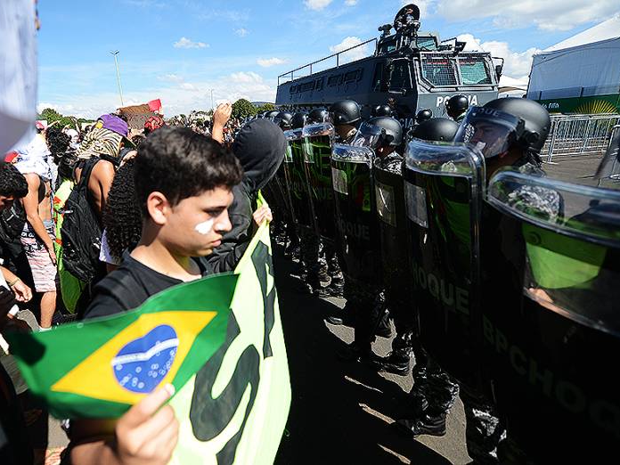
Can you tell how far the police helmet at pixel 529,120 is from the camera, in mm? Estimated at 1826 mm.
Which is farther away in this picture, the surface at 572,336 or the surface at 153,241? The surface at 153,241.
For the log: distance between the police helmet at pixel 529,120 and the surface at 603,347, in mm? That's roughly 1249 mm.
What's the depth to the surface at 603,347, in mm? Close to 851 mm.
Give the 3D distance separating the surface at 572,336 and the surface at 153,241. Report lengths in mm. Approximately 878 mm.
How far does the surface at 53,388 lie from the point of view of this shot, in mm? Somewhere near 780 mm.
